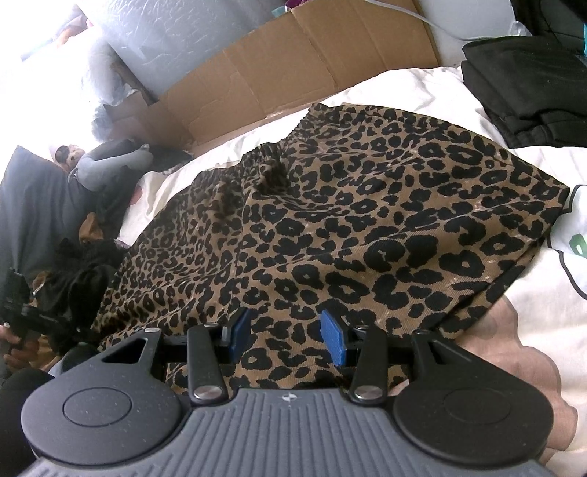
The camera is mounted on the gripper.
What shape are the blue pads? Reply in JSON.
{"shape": "rectangular"}

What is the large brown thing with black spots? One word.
Fabric

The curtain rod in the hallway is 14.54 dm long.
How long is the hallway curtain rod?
14.54 dm

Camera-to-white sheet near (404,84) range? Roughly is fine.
14 inches.

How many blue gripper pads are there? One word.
Two

